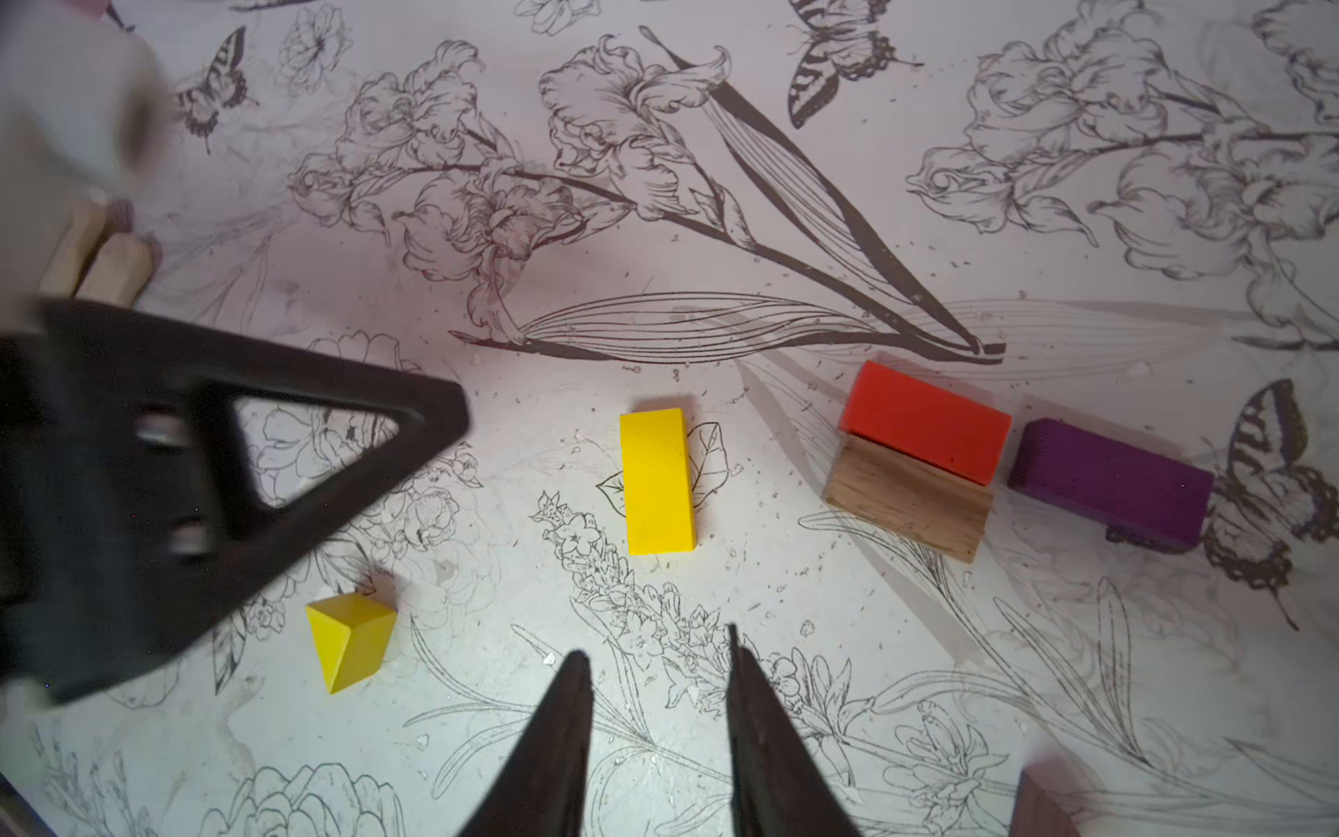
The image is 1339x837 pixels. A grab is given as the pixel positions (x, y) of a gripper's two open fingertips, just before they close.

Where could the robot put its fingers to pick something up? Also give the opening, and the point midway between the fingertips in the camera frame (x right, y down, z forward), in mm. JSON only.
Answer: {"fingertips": [[333, 552], [389, 718]], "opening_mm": 83, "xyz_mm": [-151, 105, 239]}

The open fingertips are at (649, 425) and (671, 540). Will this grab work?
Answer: No

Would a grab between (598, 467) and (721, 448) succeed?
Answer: Yes

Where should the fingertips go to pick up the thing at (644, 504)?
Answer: [[608, 487], [714, 476]]

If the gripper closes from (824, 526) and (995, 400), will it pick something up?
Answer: Yes

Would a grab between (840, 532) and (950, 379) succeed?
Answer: Yes

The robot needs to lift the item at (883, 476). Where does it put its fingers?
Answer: [[896, 563], [924, 365]]

